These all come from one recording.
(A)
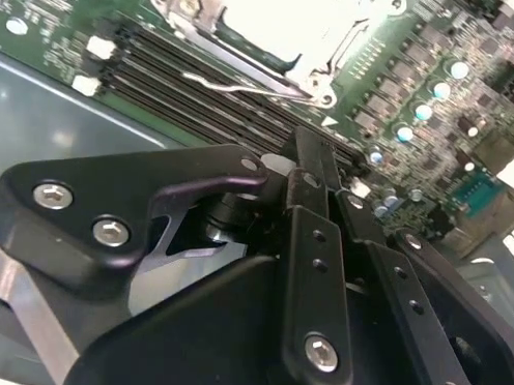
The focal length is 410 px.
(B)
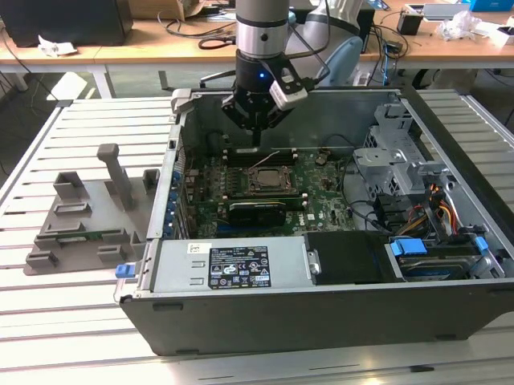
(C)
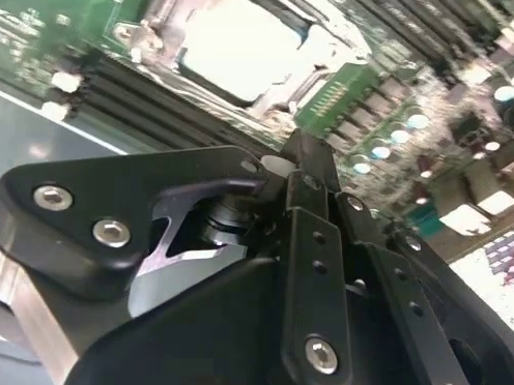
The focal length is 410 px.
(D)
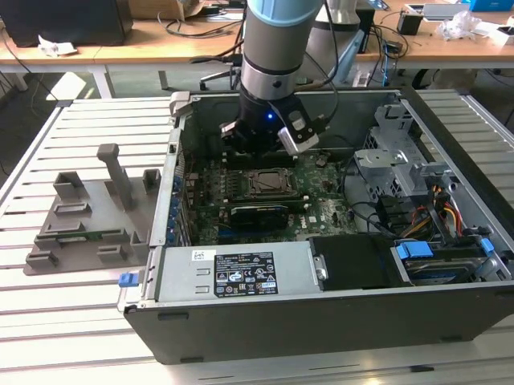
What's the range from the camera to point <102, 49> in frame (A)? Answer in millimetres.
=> Maybe 183 millimeters.
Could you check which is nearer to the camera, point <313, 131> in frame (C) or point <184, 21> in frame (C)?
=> It's point <184, 21> in frame (C).
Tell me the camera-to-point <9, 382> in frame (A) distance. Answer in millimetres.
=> It's about 95 millimeters away.
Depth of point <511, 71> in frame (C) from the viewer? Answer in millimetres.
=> Its depth is about 183 millimeters.
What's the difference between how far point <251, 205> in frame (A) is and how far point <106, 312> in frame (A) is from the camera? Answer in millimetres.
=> Something like 41 millimeters.
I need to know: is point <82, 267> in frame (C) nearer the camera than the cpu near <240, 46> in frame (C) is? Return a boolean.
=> True
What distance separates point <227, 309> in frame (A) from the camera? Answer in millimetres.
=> Its depth is about 76 millimeters.
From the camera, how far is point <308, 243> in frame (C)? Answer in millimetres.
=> Depth: 90 millimeters.
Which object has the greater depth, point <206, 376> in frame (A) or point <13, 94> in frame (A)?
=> Point <13, 94> in frame (A), it's more distant.
